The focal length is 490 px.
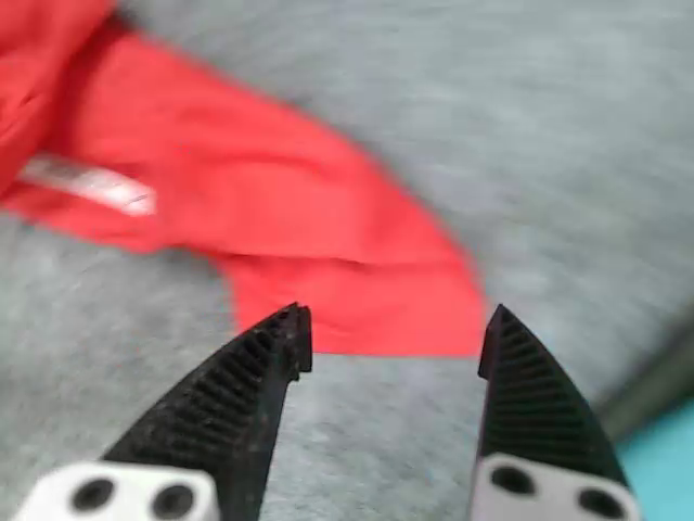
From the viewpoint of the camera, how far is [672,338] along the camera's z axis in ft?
0.737

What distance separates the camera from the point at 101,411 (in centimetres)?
24.7

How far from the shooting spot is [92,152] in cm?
20.2

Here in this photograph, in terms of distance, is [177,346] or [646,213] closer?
[646,213]

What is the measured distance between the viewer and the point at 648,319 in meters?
0.222

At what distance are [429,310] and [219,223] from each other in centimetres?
10.0

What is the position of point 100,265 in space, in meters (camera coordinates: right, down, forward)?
(-0.106, 0.005, 0.218)

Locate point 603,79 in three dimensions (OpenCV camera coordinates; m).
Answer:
(0.099, -0.066, 0.187)

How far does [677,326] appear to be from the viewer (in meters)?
0.223

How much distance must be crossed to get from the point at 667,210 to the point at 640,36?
70 mm

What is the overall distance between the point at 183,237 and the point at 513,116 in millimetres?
142

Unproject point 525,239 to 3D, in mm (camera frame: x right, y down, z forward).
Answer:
(78, -6, 209)

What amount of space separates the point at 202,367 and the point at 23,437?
21.1 cm

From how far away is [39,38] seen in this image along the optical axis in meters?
0.183

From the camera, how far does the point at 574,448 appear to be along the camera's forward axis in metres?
0.082

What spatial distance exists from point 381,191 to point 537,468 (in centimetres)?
13.9

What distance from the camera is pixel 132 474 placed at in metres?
0.076

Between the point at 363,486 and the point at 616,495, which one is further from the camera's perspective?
the point at 363,486

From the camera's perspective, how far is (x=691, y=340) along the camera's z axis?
21.8 cm

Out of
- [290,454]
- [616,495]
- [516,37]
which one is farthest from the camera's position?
[290,454]

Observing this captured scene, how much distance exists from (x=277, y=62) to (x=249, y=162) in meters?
0.040

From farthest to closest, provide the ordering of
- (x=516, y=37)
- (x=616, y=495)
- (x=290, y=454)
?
(x=290, y=454) → (x=516, y=37) → (x=616, y=495)
